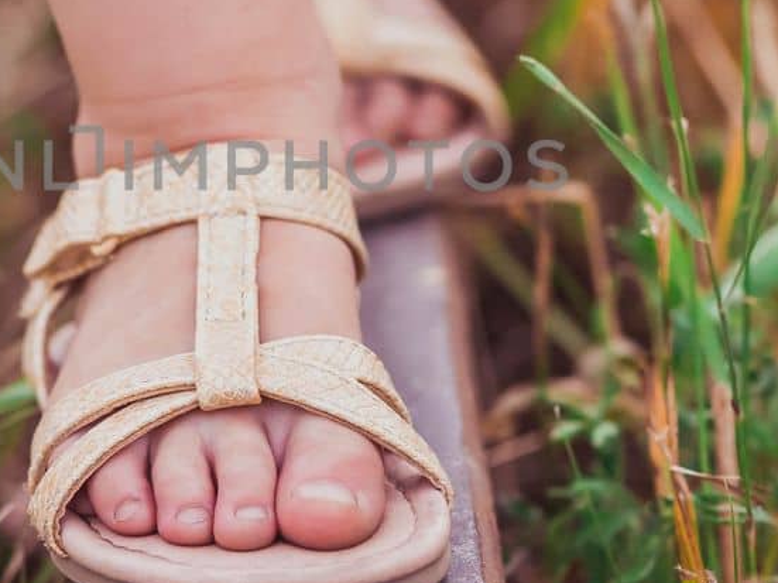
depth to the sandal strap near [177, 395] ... 389 millimeters
